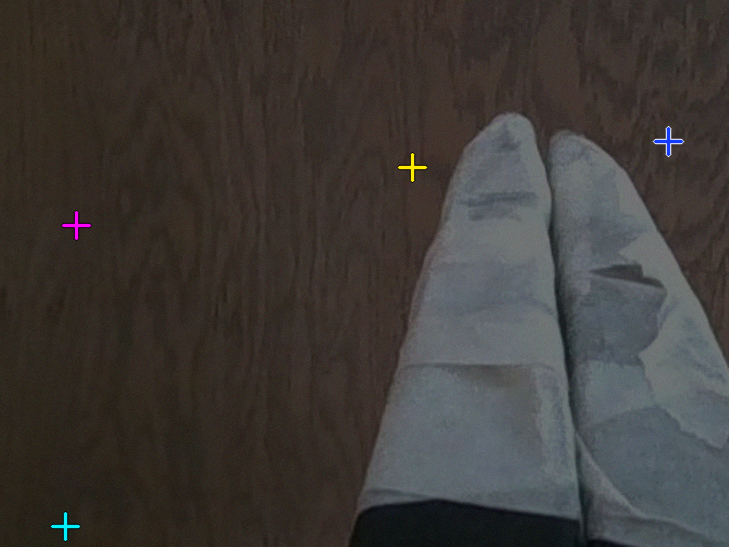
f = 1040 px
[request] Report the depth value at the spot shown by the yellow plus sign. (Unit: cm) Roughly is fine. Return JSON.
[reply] {"estimate_cm": 58}
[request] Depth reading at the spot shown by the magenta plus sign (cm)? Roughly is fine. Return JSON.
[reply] {"estimate_cm": 60}
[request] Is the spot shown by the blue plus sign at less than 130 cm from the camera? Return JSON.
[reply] {"estimate": true}
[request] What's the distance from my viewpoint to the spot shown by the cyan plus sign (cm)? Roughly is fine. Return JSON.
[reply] {"estimate_cm": 61}
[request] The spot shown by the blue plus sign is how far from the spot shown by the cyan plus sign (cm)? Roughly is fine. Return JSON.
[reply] {"estimate_cm": 41}
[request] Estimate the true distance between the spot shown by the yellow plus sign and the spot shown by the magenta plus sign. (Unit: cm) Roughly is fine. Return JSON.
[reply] {"estimate_cm": 19}
